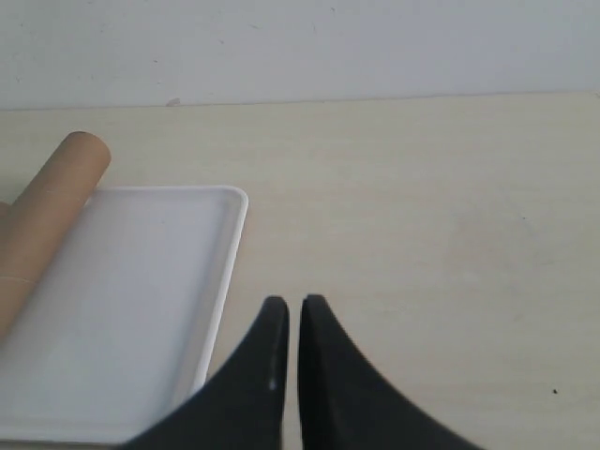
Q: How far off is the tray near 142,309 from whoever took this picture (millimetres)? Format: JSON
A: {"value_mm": 359}
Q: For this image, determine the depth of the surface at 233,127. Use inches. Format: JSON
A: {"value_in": 24.6}
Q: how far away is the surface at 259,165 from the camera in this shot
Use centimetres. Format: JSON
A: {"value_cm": 53.6}
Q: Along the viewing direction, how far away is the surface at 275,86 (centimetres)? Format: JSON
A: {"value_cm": 67.2}
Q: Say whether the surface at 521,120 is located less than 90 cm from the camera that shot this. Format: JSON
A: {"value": true}
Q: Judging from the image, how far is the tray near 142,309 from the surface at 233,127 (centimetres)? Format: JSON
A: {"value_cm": 32.6}
